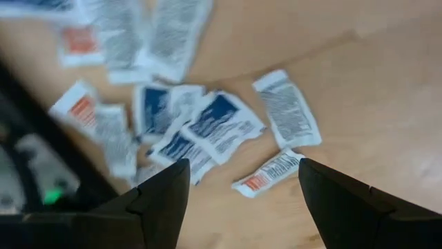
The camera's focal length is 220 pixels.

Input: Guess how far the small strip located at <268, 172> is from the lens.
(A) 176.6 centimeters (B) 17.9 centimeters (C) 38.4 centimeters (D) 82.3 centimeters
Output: B
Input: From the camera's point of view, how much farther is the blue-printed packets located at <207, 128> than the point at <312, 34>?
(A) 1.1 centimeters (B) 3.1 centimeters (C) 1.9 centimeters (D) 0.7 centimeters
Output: B
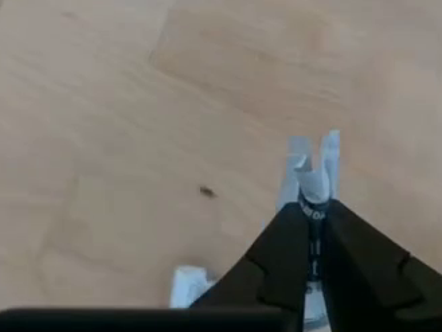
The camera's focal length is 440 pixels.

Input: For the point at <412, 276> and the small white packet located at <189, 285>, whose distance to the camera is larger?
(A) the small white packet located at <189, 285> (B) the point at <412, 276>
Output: A
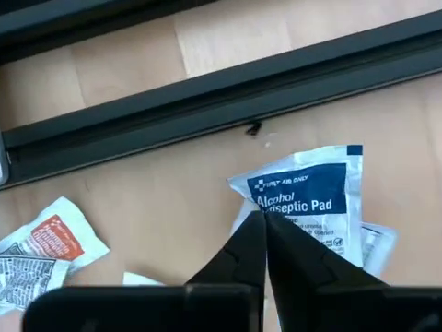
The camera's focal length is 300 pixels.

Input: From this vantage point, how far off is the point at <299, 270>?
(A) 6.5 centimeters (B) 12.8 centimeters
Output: A
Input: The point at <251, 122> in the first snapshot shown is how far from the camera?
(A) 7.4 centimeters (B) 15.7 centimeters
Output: B
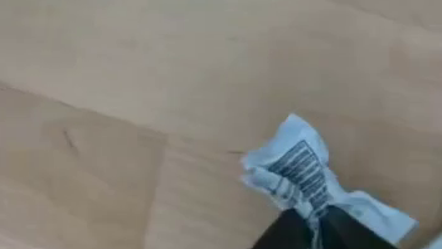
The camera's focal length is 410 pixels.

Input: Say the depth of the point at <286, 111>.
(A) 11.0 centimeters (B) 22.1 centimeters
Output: A
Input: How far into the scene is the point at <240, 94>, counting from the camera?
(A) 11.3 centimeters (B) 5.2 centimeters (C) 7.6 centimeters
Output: A
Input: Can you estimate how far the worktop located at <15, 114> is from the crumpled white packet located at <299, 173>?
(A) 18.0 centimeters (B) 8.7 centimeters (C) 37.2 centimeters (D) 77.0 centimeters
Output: B
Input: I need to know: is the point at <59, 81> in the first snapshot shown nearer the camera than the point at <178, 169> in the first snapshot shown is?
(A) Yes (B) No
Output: B
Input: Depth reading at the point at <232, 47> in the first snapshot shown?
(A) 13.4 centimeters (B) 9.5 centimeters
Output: A
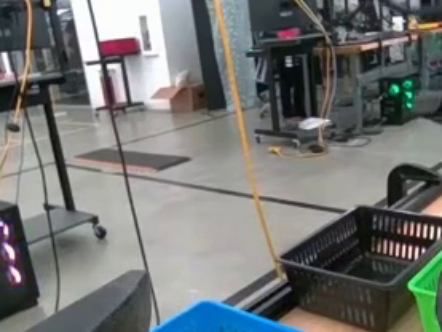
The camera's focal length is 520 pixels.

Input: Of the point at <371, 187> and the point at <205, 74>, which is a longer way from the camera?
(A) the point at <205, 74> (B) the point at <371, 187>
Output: A
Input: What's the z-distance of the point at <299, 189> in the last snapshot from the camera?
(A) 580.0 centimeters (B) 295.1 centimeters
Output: B
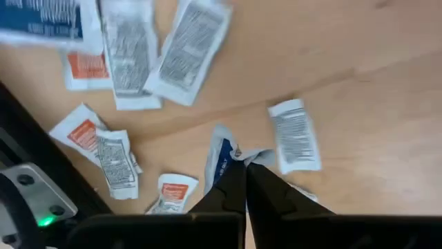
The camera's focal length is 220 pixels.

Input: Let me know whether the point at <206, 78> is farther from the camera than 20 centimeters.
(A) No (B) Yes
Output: A
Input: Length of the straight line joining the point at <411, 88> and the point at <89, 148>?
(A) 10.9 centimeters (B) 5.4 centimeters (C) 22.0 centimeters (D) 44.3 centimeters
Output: C
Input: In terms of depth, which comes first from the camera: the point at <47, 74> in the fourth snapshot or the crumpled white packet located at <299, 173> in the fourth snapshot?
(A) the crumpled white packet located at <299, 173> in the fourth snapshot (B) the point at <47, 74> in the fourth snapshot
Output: A
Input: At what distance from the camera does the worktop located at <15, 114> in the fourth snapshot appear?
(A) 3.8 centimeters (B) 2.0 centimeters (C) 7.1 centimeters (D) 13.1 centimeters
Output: D
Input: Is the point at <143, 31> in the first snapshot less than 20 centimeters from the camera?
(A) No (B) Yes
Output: B
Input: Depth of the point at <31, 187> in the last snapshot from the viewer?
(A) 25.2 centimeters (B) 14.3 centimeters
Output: B
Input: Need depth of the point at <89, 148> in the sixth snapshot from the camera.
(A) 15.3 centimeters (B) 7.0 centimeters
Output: A
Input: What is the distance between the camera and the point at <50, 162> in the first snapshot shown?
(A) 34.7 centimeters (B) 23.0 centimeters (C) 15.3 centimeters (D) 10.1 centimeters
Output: C
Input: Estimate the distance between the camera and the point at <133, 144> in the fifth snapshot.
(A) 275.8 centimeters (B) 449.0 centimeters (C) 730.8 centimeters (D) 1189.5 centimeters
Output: B
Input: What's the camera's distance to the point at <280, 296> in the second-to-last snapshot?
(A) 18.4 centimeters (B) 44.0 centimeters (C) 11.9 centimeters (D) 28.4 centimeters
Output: B
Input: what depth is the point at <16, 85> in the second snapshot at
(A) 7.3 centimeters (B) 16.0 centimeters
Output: B
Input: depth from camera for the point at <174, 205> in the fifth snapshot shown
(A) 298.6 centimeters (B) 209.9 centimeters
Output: A
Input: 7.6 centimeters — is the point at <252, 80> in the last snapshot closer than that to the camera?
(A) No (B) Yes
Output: A
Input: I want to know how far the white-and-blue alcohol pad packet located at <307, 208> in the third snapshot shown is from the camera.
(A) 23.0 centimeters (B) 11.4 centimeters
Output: B
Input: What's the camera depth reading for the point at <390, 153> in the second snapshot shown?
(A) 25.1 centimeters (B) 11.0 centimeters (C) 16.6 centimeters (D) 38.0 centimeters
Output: C
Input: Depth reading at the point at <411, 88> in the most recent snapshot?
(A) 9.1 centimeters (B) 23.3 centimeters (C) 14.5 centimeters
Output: C
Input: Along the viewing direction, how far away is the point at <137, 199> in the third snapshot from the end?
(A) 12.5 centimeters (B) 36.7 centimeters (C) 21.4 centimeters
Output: A
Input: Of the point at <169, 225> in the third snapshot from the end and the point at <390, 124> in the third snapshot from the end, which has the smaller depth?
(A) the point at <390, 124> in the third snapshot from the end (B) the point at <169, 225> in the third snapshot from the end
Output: A
